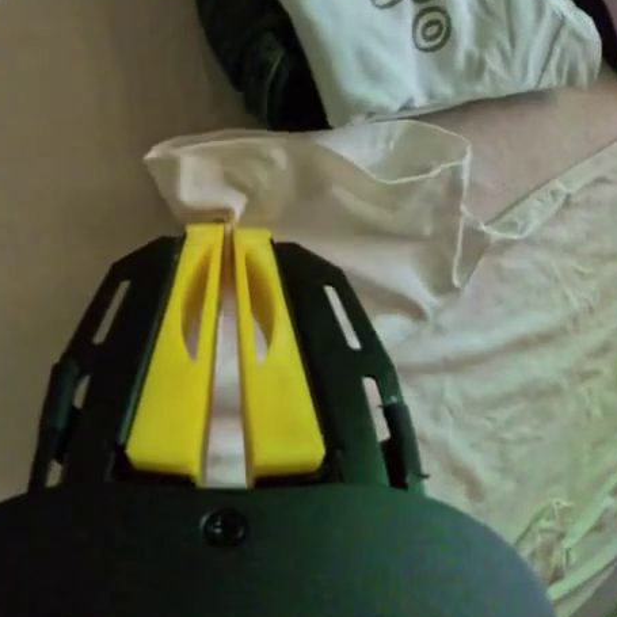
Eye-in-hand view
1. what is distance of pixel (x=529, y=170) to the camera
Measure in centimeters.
Estimated at 23.6 centimeters.
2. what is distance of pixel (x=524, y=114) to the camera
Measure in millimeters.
238 millimeters, roughly.
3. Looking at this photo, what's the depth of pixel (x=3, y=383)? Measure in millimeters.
Pixel (x=3, y=383) sits about 153 millimeters away.
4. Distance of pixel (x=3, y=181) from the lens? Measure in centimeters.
Maybe 15.0 centimeters.
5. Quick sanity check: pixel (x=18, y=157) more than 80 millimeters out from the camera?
Yes
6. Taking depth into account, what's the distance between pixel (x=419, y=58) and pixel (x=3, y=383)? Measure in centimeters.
About 27.2 centimeters.
